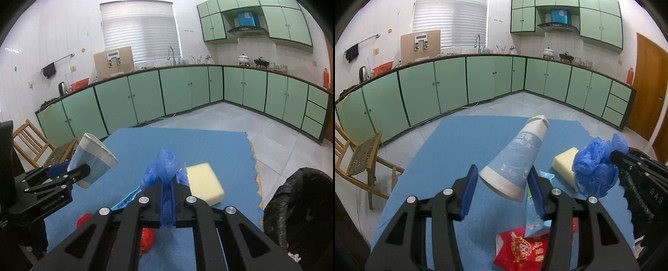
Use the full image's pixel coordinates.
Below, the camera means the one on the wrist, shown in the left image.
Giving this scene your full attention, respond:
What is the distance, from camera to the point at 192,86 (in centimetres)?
187.7

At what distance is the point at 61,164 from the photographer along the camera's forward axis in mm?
157

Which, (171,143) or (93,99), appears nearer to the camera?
(171,143)

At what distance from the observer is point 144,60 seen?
184.1 cm

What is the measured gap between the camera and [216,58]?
8.023ft

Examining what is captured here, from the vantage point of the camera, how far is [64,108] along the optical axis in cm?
113.5

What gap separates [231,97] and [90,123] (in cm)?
243.0

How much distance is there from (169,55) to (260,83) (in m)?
1.580

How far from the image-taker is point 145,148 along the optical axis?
1.342 ft

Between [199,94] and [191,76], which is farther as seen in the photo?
[199,94]

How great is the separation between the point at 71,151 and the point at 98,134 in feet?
2.394

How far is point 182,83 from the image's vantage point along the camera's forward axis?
1.773 m

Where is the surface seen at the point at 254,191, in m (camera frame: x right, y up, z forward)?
(0.185, -0.104, 0.210)

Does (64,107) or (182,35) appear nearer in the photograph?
(64,107)

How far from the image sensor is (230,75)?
6.366 ft

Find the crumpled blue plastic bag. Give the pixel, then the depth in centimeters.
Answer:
(164, 166), 11.3 centimeters

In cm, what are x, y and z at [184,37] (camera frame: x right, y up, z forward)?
(34.9, 209.1, 192.9)

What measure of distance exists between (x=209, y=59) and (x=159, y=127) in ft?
6.705
